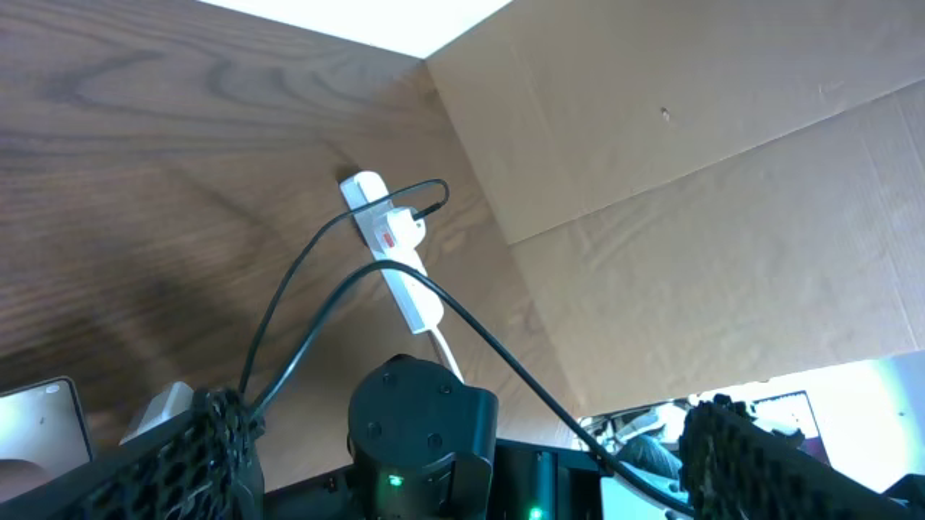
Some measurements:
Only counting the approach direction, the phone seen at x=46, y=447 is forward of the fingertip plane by 0.10 meters.
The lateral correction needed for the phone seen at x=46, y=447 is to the left.
